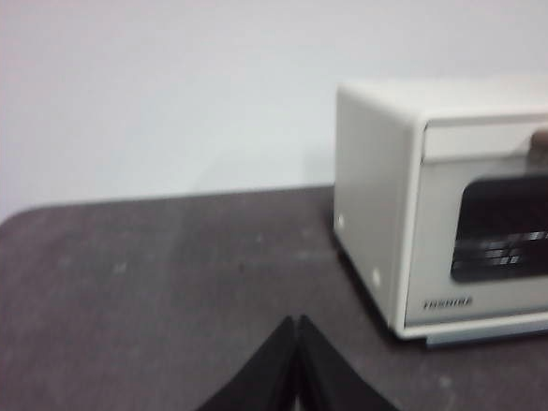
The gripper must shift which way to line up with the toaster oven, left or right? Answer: Right.
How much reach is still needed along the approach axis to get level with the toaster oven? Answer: 0.178 metres.
